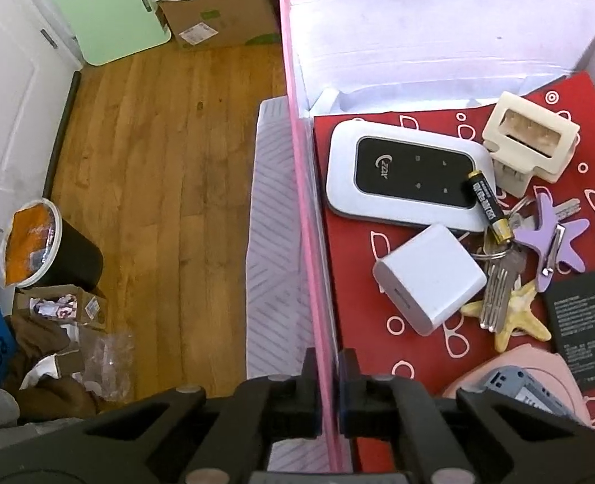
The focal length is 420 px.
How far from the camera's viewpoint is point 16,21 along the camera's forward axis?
3.348 ft

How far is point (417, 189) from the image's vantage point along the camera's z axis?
214 millimetres

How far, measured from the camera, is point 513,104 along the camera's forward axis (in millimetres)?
208

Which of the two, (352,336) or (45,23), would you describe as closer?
(352,336)

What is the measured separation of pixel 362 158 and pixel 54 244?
88.5 centimetres

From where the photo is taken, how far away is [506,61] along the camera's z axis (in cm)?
22.1

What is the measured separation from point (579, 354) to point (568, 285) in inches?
1.50

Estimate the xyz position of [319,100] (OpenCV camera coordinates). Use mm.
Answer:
(12, -88, 248)

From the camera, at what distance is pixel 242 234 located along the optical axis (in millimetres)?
1038

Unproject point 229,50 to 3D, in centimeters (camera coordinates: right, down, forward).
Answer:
(-23.7, -64.5, 129.2)

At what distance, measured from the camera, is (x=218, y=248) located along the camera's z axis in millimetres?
1037

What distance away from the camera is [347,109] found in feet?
0.834

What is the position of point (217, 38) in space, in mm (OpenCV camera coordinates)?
(-274, -672, 1249)

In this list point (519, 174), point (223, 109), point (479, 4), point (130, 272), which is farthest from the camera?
point (223, 109)

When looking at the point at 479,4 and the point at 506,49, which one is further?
the point at 506,49

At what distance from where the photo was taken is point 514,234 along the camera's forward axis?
20.1cm

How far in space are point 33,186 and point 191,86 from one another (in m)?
0.613

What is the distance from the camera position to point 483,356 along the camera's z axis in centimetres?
18.9

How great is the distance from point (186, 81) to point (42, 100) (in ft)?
1.755

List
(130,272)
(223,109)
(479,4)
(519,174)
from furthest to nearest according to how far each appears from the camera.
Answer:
1. (223,109)
2. (130,272)
3. (519,174)
4. (479,4)

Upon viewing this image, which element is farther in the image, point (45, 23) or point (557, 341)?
point (45, 23)

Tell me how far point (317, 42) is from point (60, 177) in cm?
132.2
